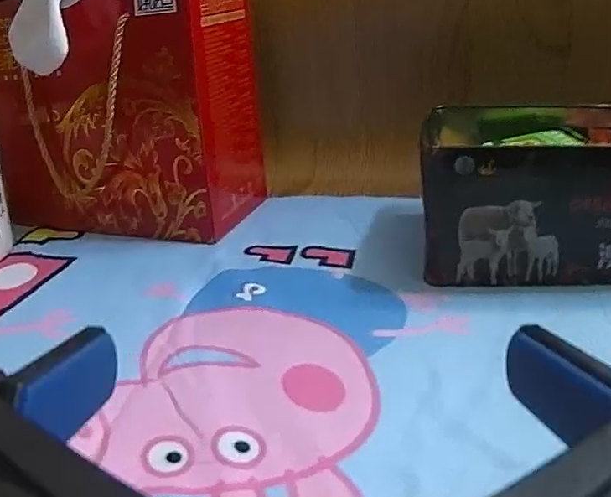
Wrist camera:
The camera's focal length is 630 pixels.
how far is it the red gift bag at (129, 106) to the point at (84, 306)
149 millimeters
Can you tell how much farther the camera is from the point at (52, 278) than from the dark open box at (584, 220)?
83 millimeters
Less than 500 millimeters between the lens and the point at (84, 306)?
Yes
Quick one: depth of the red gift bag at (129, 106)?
426 millimeters
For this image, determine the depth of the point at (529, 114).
419 millimeters
